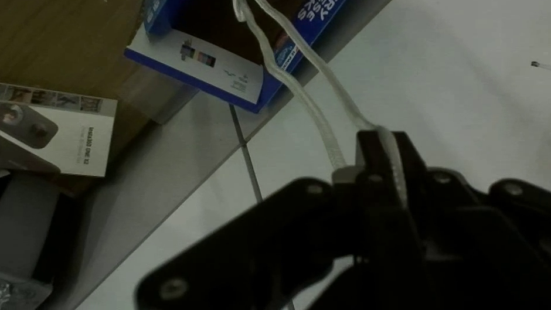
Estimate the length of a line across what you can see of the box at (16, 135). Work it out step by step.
Real size ~ 12.1 cm
Endpoints: (11, 168), (24, 87)
Size in the image = sqrt((24 - 11)**2 + (168 - 87)**2) = 82 px
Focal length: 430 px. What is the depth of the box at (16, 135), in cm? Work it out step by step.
Depth = focal length * real size / size in the image = 430 * 12.1 / 82 = 63.5 cm
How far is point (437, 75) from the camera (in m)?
0.369
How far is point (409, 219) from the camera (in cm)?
10.0
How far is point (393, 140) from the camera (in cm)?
15.5
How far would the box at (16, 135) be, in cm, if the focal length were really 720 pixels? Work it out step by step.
Depth = focal length * real size / size in the image = 720 * 12.1 / 82 = 106.2 cm
